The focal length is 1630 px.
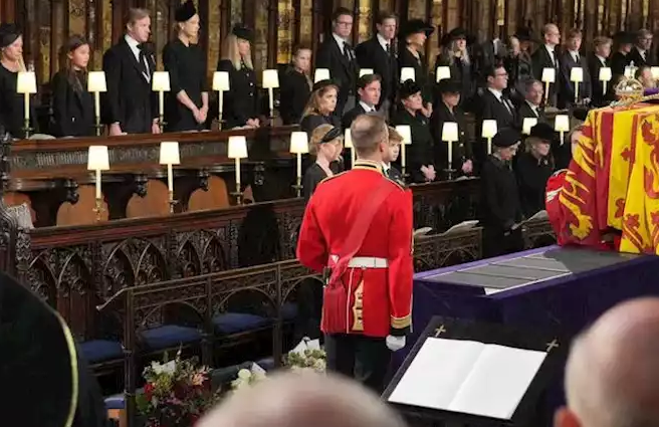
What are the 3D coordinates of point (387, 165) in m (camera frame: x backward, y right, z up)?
(-7.98, 0.28, 0.24)

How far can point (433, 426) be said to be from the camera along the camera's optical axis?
7.18 meters

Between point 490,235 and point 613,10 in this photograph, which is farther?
point 613,10

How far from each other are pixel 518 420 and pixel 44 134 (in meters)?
8.93

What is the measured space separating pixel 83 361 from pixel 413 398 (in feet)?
8.05

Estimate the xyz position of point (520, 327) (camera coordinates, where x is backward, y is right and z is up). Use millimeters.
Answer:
(-6258, 737, -437)

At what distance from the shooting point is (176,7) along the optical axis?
1611 cm

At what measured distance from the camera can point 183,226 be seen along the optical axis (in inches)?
389

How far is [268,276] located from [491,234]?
2820 mm

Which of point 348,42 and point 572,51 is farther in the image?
point 572,51

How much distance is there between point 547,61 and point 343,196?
427 inches

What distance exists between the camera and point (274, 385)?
1542mm

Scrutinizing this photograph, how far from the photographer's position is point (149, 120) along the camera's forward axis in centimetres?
1332

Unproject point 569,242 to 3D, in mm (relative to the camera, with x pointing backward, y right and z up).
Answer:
(-9075, 1340, -163)

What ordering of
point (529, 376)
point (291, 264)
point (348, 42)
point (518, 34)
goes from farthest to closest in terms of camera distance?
point (518, 34) > point (348, 42) > point (291, 264) > point (529, 376)

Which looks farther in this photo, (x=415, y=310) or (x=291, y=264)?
(x=291, y=264)

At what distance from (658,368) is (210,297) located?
7.46 metres

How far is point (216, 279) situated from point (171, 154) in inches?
51.1

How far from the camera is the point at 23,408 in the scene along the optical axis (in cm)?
319

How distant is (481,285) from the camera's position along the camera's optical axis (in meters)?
7.15

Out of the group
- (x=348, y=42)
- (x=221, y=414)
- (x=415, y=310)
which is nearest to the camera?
(x=221, y=414)

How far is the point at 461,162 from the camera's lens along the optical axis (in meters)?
14.5

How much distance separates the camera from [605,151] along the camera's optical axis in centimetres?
910
